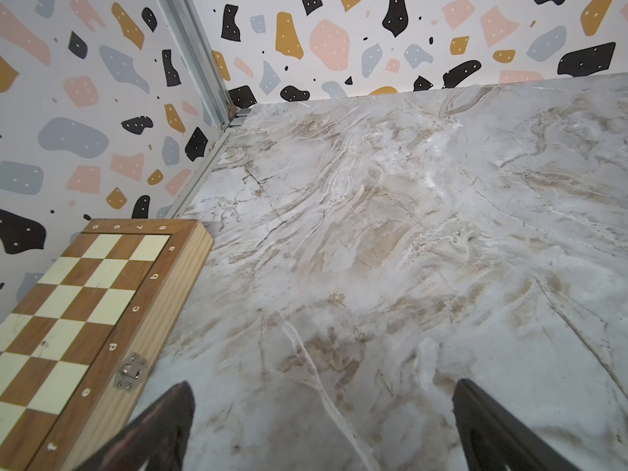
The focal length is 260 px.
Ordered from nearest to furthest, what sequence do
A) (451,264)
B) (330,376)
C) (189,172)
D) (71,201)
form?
(330,376) < (451,264) < (71,201) < (189,172)

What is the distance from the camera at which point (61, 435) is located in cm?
14.8

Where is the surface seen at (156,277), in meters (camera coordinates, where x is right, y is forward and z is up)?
(-0.121, 0.208, -0.031)

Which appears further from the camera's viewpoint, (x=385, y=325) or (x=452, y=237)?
(x=452, y=237)

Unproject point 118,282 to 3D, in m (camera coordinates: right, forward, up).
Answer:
(-0.153, 0.212, -0.035)

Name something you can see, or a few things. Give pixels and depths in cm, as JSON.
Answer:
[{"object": "closed wooden chessboard box", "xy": [75, 310], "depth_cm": 20.2}]

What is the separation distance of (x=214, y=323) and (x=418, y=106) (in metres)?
0.350

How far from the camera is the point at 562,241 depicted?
193mm

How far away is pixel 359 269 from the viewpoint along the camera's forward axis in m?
0.212

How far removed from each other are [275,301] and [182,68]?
387mm

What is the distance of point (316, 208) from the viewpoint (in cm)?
26.6

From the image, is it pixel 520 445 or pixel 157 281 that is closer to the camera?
pixel 520 445

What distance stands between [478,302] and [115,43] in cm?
45.5

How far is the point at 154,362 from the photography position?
0.193 meters

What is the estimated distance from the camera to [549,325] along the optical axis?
0.159 meters

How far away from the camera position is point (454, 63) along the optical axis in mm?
358

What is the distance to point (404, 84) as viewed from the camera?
1.279 feet

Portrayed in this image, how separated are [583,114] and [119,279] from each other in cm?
48.6
